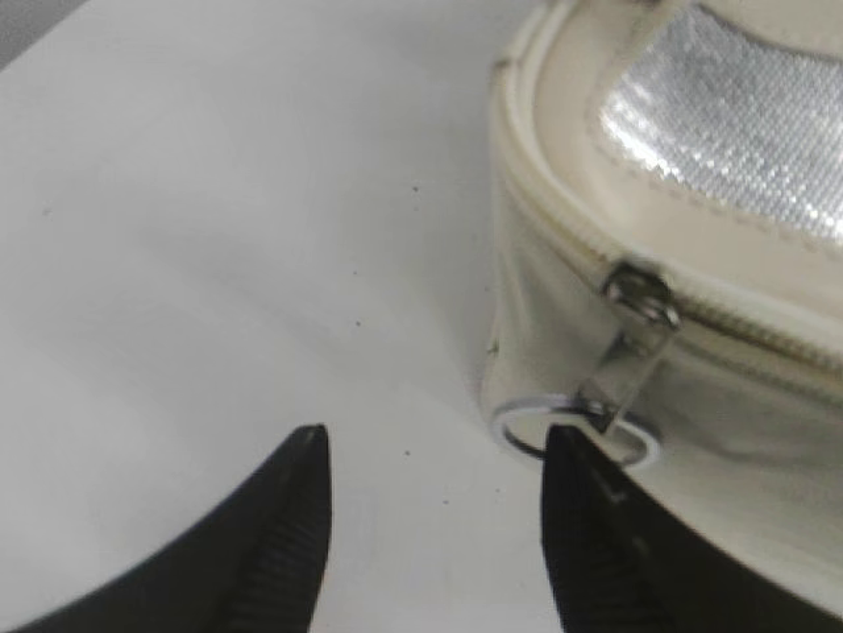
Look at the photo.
The distance from the fingertips to the zipper at pixel (642, 292) is 51 millimeters.
